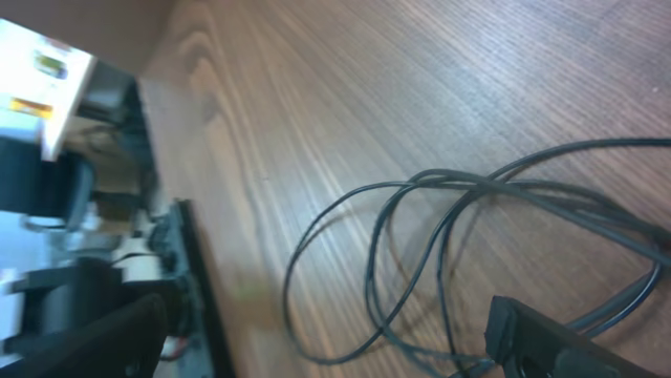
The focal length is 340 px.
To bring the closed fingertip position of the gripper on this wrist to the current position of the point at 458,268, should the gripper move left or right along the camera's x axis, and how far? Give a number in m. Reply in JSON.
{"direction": "right", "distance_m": 0.084}

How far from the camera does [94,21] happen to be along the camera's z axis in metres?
0.622

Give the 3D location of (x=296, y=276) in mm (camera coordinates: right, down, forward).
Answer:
(-34, 83, 319)

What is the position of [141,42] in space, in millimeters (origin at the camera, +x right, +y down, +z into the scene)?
(-384, -292, 677)

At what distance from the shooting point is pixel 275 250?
1.128ft

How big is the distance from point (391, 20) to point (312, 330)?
27.9 centimetres

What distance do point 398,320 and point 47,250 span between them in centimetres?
360.4

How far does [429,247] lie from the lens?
9.33 inches

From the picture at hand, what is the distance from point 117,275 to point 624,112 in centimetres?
42.0

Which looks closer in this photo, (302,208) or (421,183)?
(421,183)

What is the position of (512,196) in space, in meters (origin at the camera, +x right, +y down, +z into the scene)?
(0.112, 0.005, 0.211)

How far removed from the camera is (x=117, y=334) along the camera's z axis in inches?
2.86

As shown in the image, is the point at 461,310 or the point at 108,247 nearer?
the point at 461,310

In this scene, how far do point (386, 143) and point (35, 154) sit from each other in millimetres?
2416

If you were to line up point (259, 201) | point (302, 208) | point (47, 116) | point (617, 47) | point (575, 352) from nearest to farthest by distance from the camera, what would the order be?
point (575, 352)
point (617, 47)
point (302, 208)
point (259, 201)
point (47, 116)

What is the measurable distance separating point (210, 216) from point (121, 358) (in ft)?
1.242

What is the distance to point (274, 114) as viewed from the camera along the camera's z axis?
0.382 m

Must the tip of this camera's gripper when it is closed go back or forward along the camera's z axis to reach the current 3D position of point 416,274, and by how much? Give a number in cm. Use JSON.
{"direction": "forward", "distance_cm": 14.5}

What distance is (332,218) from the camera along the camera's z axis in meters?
0.301

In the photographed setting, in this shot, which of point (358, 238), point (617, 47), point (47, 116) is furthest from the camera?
point (47, 116)

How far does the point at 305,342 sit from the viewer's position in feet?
0.977

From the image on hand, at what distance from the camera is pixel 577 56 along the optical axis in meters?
0.201

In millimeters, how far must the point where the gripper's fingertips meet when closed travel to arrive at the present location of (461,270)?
155

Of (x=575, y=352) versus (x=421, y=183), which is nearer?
(x=575, y=352)

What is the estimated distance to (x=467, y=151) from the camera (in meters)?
0.234

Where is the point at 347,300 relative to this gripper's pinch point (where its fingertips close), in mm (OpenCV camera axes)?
(13, 57, 182)

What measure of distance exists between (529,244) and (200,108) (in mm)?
462
